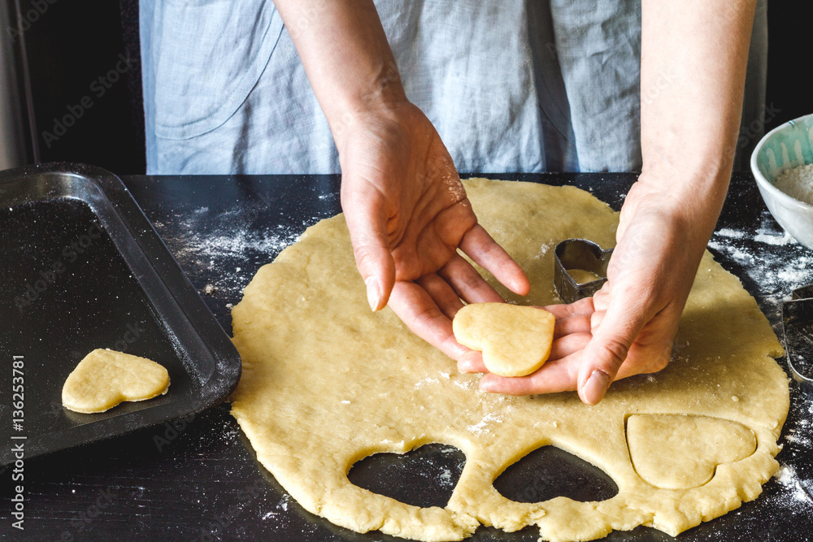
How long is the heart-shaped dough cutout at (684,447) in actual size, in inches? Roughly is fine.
approx. 3 inches

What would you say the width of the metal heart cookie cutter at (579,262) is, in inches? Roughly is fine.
approx. 2 inches

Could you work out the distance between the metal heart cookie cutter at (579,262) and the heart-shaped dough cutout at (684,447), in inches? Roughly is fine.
approx. 7 inches

